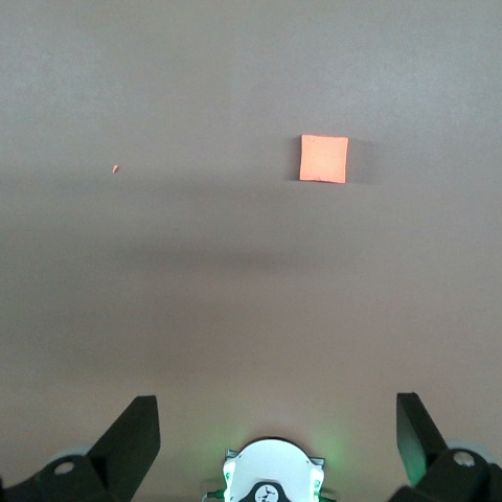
Looking at the wrist feed, should the fingers be moved up or down to point at the orange block near column 324, row 152?
a. down b. up
-> b.
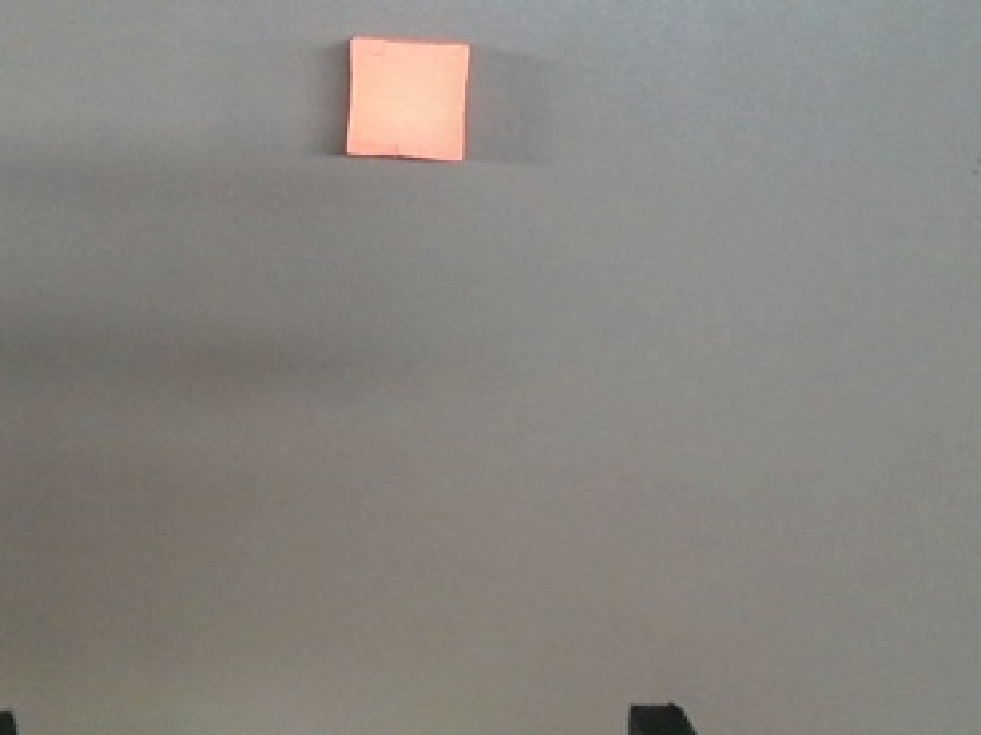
Looking at the wrist feed, should the fingers be moved up or down to point at the orange block near column 407, row 81?
a. up b. down
-> a.
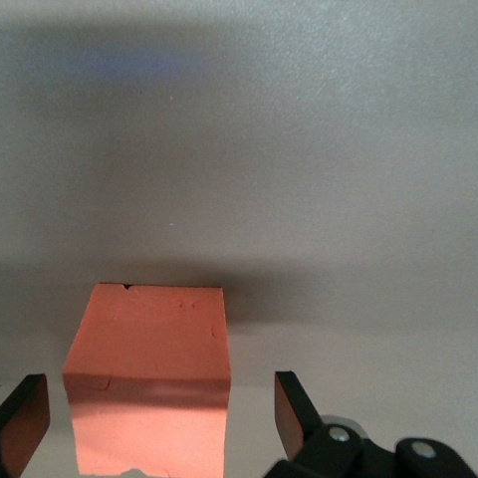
Looking at the wrist feed, should the fingers be moved up or down to point at the orange block near column 146, row 370?
a. down b. up
-> b.
